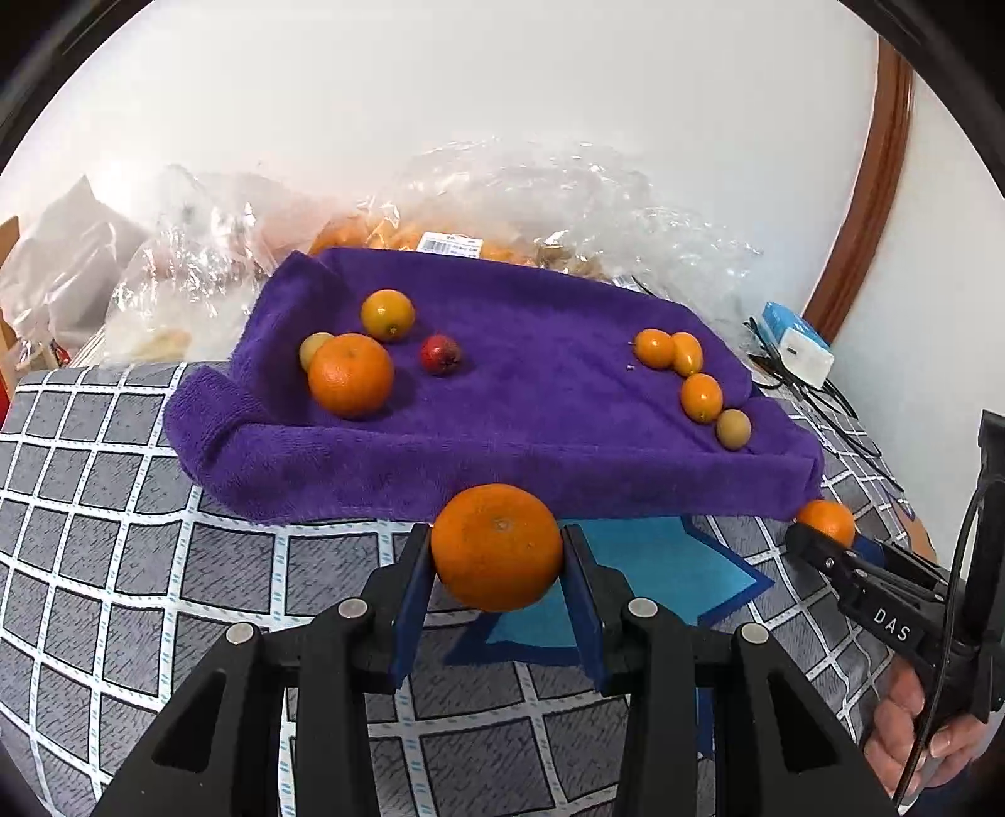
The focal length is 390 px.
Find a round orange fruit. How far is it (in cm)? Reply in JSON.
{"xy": [497, 540], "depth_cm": 10.0}
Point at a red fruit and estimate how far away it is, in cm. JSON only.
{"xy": [441, 356], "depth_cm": 20.4}
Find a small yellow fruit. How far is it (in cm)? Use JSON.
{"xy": [315, 341], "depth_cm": 18.1}
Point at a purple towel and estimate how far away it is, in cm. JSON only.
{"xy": [549, 410], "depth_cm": 21.4}
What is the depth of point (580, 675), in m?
0.12
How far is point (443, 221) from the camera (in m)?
0.33
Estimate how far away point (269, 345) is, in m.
0.15
